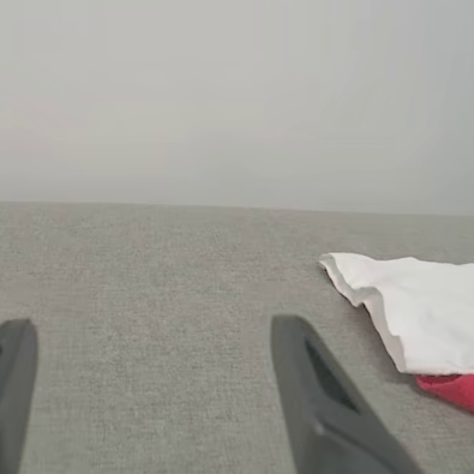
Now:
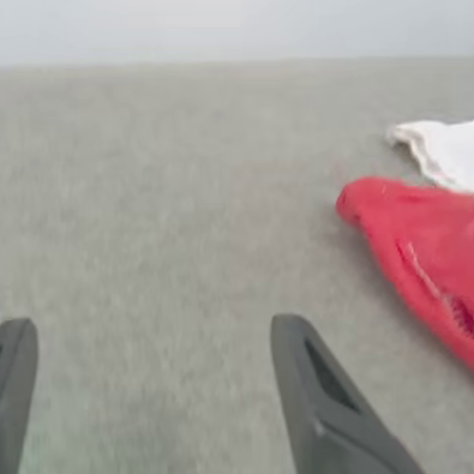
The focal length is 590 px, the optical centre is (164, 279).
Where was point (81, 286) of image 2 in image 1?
[233, 319]
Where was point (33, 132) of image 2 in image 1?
[217, 241]
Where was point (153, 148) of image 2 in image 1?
[288, 257]
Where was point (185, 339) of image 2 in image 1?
hidden
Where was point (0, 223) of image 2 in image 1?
[194, 284]
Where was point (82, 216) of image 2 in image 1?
[239, 287]
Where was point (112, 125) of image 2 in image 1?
[265, 242]
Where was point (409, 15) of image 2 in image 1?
out of view
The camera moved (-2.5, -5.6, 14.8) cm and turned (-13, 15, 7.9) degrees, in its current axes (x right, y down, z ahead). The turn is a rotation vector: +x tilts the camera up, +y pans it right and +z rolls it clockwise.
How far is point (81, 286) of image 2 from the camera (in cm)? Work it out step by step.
In image 1: (233, 319)
Lens distortion: small
With the camera's turn undone = (233, 319) rotated by (13, -15, -7.9) degrees = (73, 185)
Disparity in y = 185 − 286 = -101 px
Pixels from centre = 185 − 279 = -94 px
Depth = (focal length × move down − pixels from centre × move ahead) ÷ disparity = (590 × (-5.6) − (-94) × 14.8) ÷ (-101) = (-3304 − (-1391.2)) ÷ (-101) = -1912.8 ÷ (-101) = 18.9 cm
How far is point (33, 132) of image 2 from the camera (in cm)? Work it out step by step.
In image 1: (217, 241)
Lens distortion: small
With the camera's turn undone = (217, 241) rotated by (13, -15, -7.9) degrees = (44, 104)
Disparity in y = 104 − 132 = -28 px
Pixels from centre = 104 − 279 = -175 px
Depth = (focal length × move down − pixels from centre × move ahead) ÷ disparity = (590 × (-5.6) − (-175) × 14.8) ÷ (-28) = (-3304 − (-2590)) ÷ (-28) = -714 ÷ (-28) = 25.5 cm
